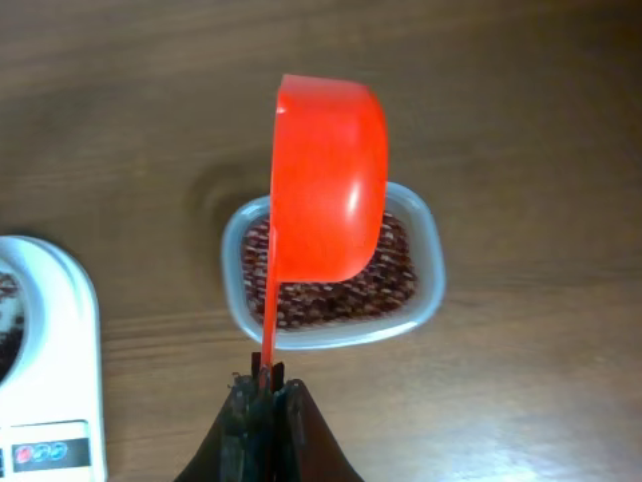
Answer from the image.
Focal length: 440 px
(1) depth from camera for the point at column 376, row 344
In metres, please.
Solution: 0.393 m
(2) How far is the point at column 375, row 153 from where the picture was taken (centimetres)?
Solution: 10.2 cm
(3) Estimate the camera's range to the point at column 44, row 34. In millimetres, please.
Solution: 422 mm
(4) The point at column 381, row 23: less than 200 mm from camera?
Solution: no
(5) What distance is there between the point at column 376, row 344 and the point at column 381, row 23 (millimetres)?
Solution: 320 mm
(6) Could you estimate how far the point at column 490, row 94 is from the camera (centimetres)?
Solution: 44.5 cm
